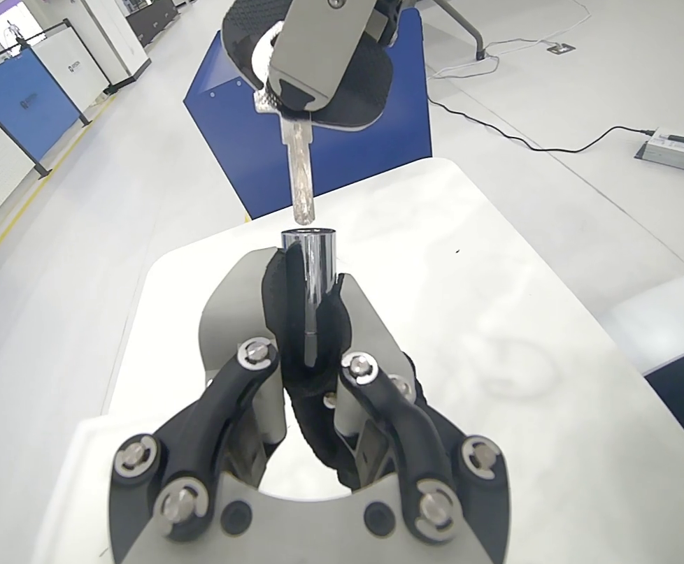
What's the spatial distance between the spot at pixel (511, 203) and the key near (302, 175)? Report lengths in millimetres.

1439 millimetres

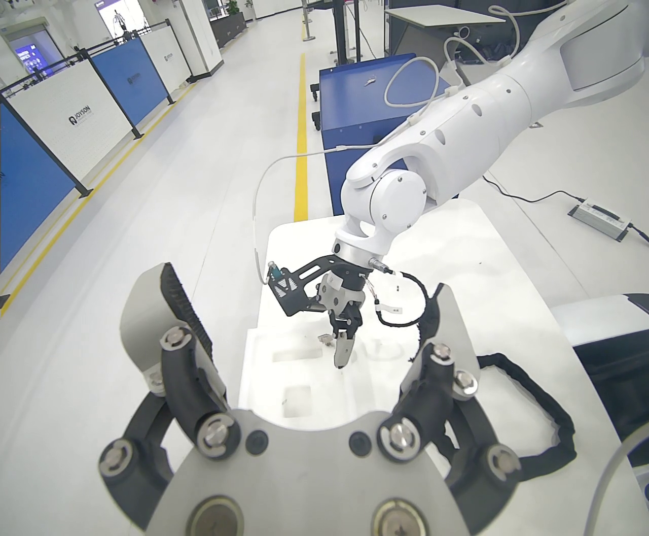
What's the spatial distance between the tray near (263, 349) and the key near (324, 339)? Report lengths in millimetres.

121 millimetres

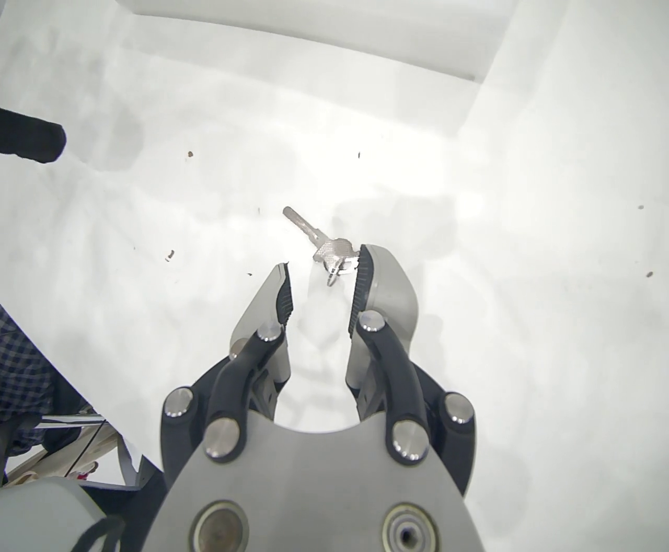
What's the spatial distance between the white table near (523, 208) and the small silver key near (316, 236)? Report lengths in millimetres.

124 millimetres

